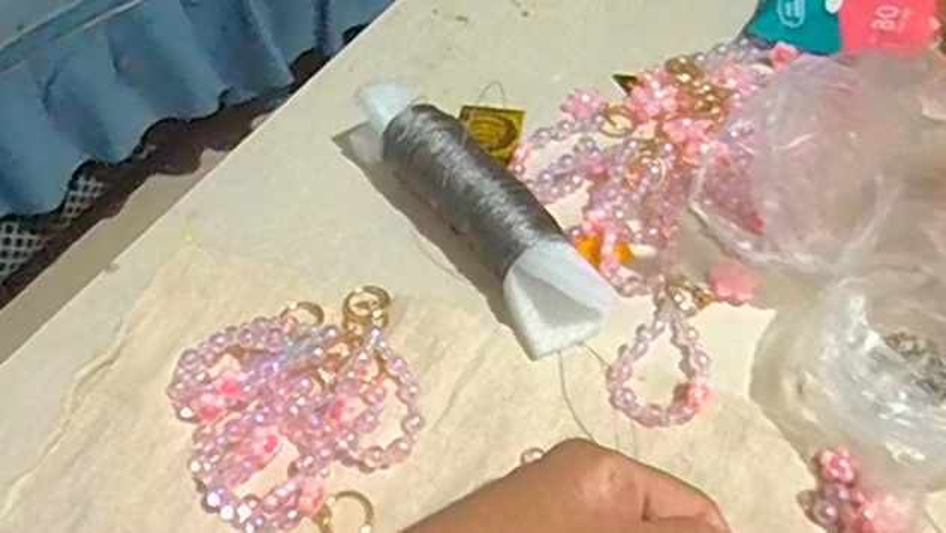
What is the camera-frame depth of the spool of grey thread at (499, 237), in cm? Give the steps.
Edge pixels: (365, 85), (586, 340)
True span parallel to the image plane ≈ 17.4 cm
Span in the image = √((586 − 365)² + (340 − 85)²) = 337 px
Focal length ≈ 840 px
Depth = focal length × true span ÷ span in the image = 840 × 17.4 ÷ 337 = 43.4 cm
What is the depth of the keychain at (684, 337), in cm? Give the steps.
Edge pixels: (674, 275), (674, 425)
True span parallel to the image plane ≈ 7.0 cm
Span in the image = 425 − 275 = 150 px
Depth = focal length × true span ÷ span in the image = 840 × 7.0 ÷ 150 = 39.2 cm
